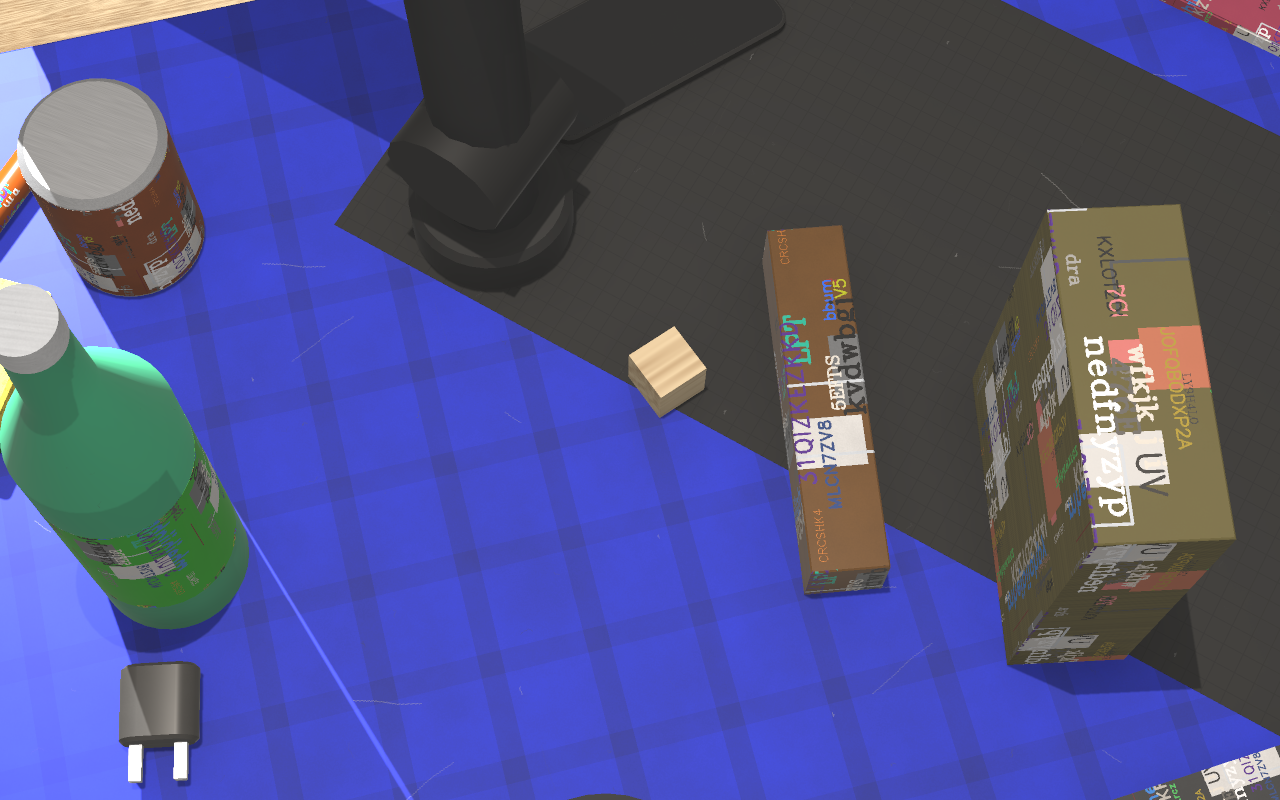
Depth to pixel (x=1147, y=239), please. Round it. 90 cm
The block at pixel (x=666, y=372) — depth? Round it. 106 cm
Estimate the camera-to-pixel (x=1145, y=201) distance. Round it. 114 cm
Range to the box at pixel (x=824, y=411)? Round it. 105 cm
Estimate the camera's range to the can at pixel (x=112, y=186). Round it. 101 cm
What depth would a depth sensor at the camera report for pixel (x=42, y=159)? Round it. 101 cm
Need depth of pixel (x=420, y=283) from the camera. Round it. 111 cm
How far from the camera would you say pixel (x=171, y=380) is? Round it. 109 cm
